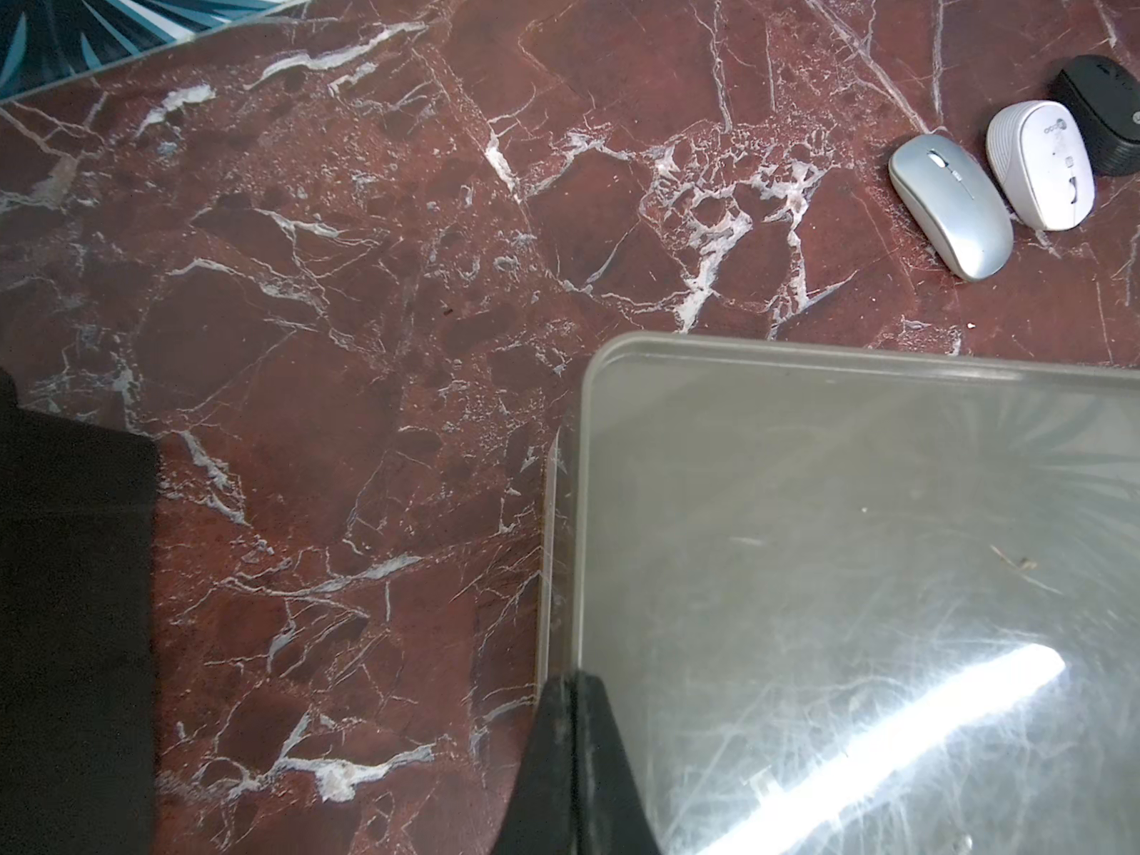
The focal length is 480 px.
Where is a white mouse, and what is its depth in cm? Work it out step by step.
Position in the image: (1042, 163)
Endpoints: (1019, 103), (1064, 230)
Size in the image = √((1064 - 1019)² + (230 - 103)²) = 135 px
Actual size ≈ 9.6 cm
Distance from the camera = focal length · actual size / size in the image = 480 · 9.6 / 135 = 34.1 cm
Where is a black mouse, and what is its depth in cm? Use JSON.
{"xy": [1111, 113], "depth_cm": 36.8}
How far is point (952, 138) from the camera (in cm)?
38.3
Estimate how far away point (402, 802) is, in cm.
28.0
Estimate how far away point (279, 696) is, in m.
0.282
